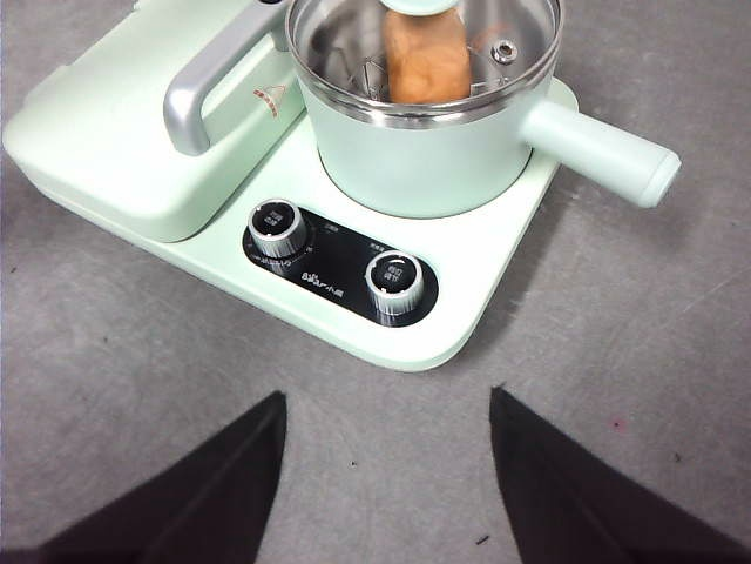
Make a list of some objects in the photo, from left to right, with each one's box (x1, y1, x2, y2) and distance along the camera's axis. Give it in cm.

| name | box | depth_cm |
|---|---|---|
| mint green electric cooker | [4, 0, 679, 370] | 36.6 |
| mint green cooking pot | [165, 0, 681, 219] | 29.5 |

